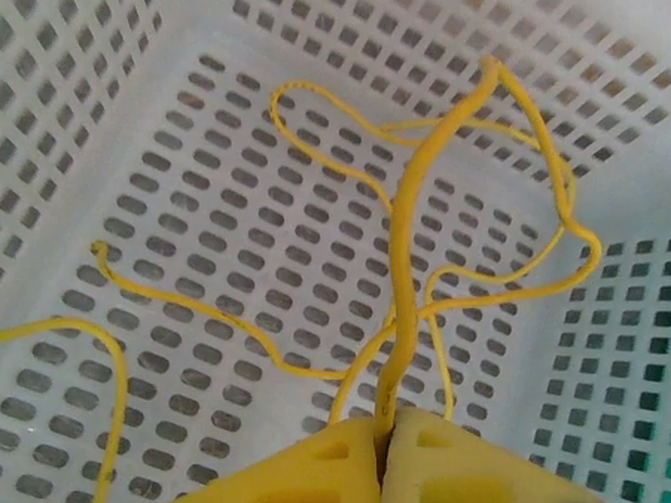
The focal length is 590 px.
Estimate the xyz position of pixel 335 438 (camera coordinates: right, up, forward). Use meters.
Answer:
(0.000, -0.026, 0.082)

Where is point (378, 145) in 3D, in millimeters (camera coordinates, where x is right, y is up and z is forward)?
(19, 46, 250)

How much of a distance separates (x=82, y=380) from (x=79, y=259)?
41 mm

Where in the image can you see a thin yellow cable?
[406, 210]

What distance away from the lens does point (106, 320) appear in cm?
20.9

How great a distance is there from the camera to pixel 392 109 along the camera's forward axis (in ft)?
0.81

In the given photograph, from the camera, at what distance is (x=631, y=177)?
231 mm

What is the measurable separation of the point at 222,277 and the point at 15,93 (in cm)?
9.2

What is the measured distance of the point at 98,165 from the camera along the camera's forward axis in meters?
0.21

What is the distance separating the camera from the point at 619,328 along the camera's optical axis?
22.1 cm

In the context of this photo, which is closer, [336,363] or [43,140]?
[43,140]

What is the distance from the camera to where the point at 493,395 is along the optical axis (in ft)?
0.81

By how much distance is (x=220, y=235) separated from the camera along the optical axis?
22.5 cm

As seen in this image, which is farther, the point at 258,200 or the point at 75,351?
the point at 258,200

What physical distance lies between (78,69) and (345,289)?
12.1 cm

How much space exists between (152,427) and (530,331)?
15.7cm

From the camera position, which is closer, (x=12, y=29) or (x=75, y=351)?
(x=12, y=29)

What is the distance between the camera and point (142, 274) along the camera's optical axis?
21.5 centimetres
